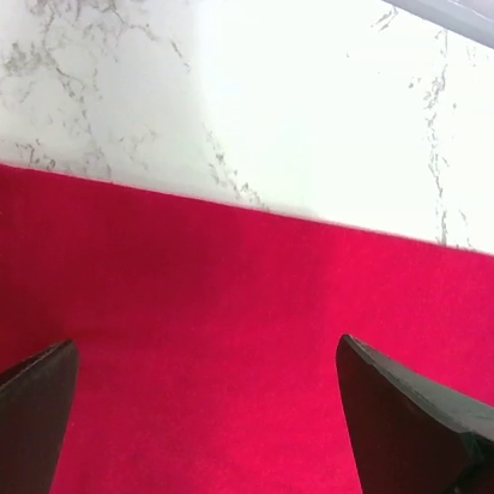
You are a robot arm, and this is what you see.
### How far would the fingers have to move in a straight line to touch the red cloth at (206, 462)?
1. 95 millimetres 2. 59 millimetres
2

